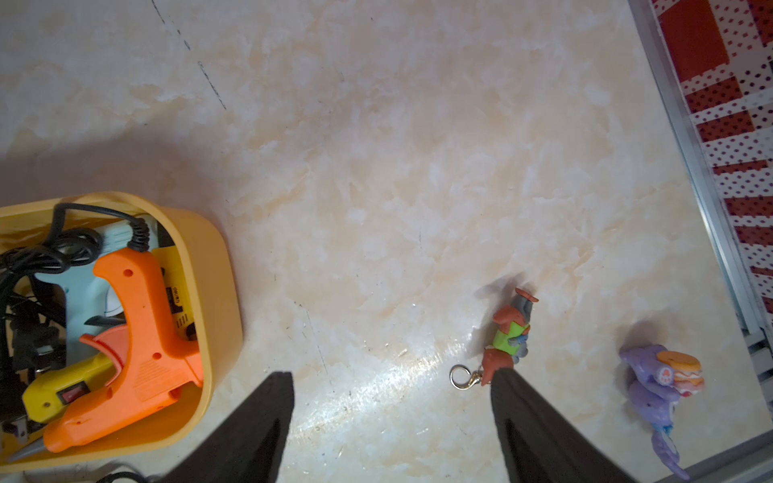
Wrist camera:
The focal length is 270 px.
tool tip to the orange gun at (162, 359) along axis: 2.8 in
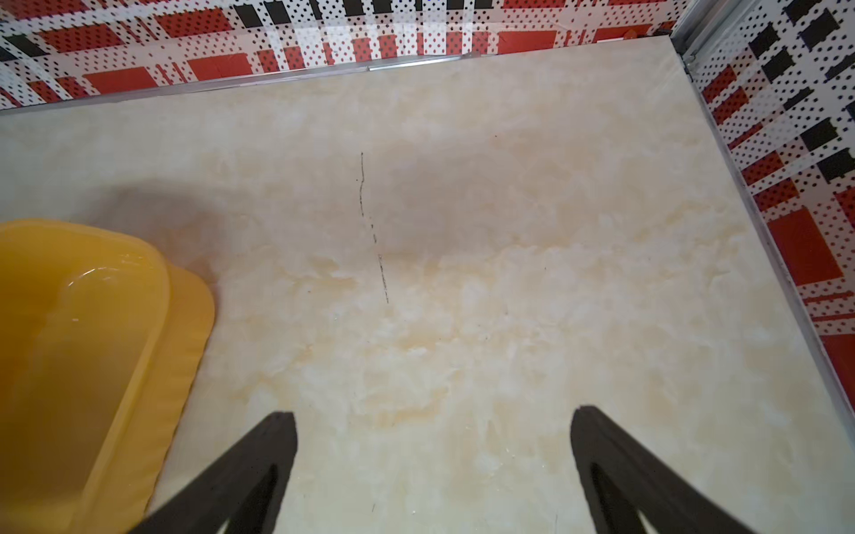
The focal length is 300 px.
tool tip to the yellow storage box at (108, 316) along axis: 6.0 in
